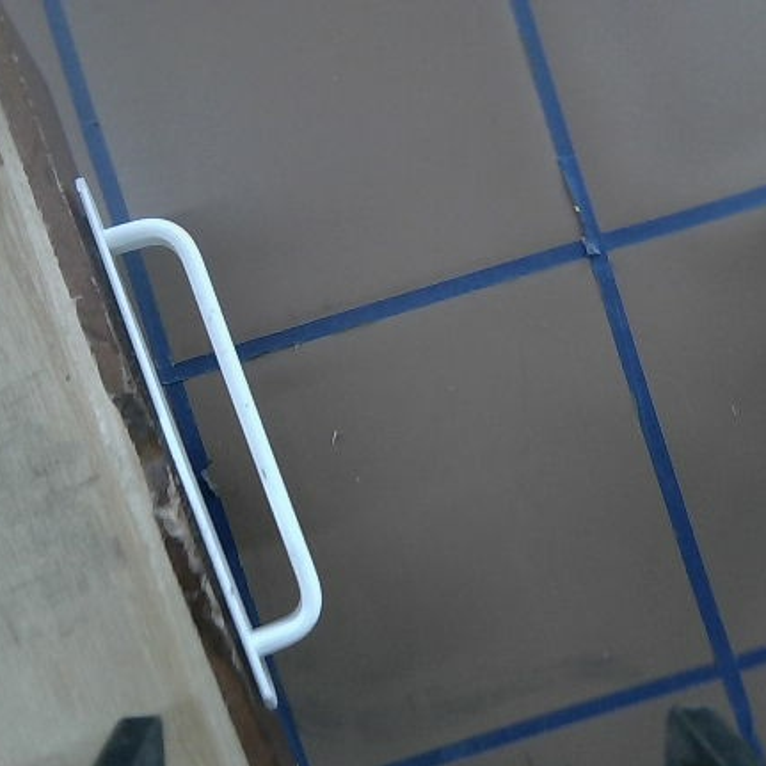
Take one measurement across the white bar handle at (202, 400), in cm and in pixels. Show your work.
Physical span ≈ 16.2 cm
Edge pixels: (137, 221), (291, 644)
Apparent span = sqrt((291 - 137)^2 + (644 - 221)^2) = 450 px
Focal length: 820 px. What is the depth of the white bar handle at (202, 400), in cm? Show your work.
Depth = focal length * physical span / apparent span = 820 * 16.2 / 450 = 29.5 cm
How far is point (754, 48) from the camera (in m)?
0.441
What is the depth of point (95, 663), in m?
0.341
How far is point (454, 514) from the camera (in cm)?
44.3
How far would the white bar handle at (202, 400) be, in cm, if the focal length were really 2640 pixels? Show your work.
Depth = focal length * physical span / apparent span = 2640 * 16.2 / 450 = 95.0 cm
